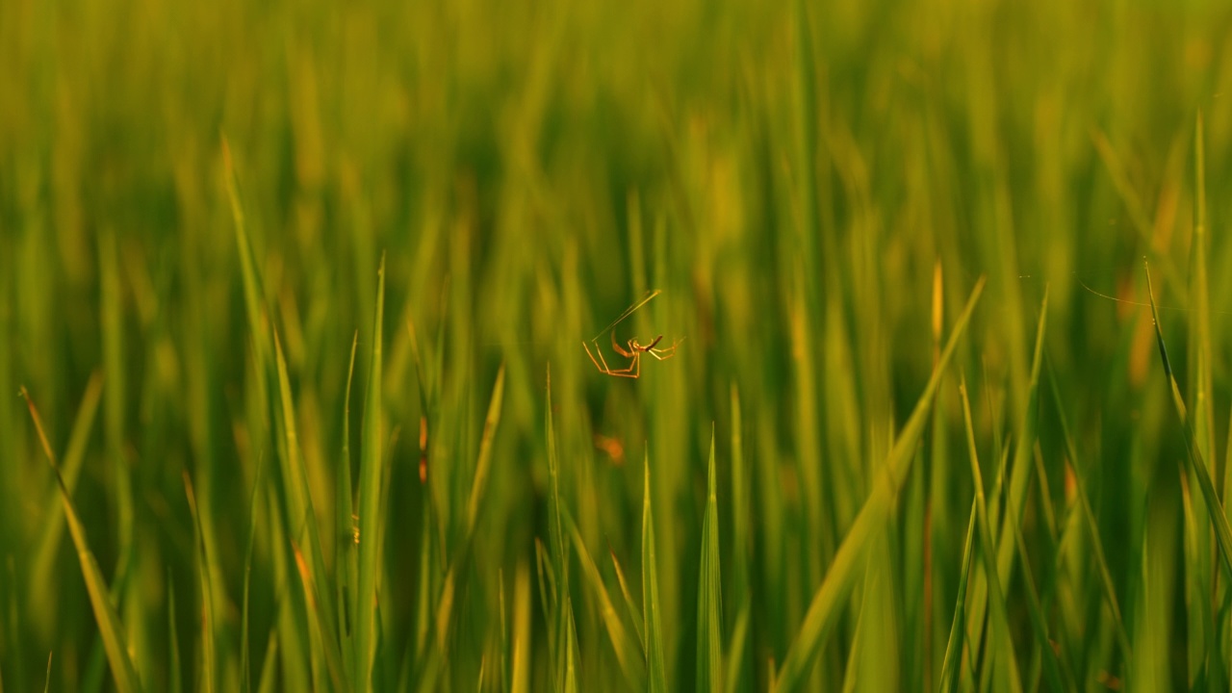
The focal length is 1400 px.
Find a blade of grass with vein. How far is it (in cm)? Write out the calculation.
Pixel: (1200, 418)
Endpoints: (1200, 113), (1200, 665)
Apparent span = 665 - 113 = 552 px
Real span: about 19.4 cm
Depth = focal length * real span / apparent span = 1400 * 19.4 / 552 = 49.2 cm
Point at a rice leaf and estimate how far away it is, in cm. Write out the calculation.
Pixel: (863, 526)
Endpoints: (786, 688), (982, 277)
Apparent span = sqrt((982 - 786)^2 + (688 - 277)^2) = 455 px
Real span: about 15.4 cm
Depth = focal length * real span / apparent span = 1400 * 15.4 / 455 = 47.4 cm
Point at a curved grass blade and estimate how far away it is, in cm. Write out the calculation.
Pixel: (346, 526)
Endpoints: (344, 666), (356, 330)
Apparent span = sqrt((356 - 344)^2 + (666 - 330)^2) = 336 px
Real span: about 11.4 cm
Depth = focal length * real span / apparent span = 1400 * 11.4 / 336 = 47.5 cm
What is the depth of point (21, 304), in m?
0.690
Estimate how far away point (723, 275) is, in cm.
67.3
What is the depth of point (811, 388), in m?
0.568
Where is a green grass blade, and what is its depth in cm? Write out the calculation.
Pixel: (308, 527)
Endpoints: (273, 333), (335, 688)
Apparent span = sqrt((335 - 273)^2 + (688 - 333)^2) = 360 px
Real span: about 12.4 cm
Depth = focal length * real span / apparent span = 1400 * 12.4 / 360 = 48.2 cm
